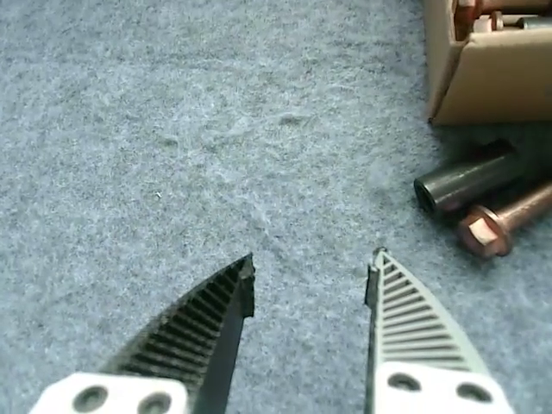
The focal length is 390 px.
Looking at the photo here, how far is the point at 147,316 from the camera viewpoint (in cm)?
16.6

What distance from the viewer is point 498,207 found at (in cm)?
13.6

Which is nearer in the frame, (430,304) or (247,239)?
(430,304)

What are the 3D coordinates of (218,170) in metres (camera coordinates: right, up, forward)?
(-0.026, 0.017, 0.177)

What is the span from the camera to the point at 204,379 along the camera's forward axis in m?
0.083

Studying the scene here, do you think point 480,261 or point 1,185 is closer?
point 480,261

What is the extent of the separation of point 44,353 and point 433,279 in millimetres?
167

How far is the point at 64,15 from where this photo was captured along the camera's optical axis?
22.8 cm

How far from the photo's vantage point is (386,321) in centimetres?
9.4

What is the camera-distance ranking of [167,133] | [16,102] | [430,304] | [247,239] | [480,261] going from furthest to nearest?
[16,102], [167,133], [247,239], [480,261], [430,304]

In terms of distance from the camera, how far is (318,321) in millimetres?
149

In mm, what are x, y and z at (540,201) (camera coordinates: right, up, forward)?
(91, 2, 134)

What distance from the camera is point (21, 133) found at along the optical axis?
21.1 centimetres

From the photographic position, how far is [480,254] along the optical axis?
0.441ft

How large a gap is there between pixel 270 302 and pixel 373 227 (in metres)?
0.051

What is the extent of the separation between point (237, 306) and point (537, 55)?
0.113 metres

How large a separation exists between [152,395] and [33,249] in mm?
150
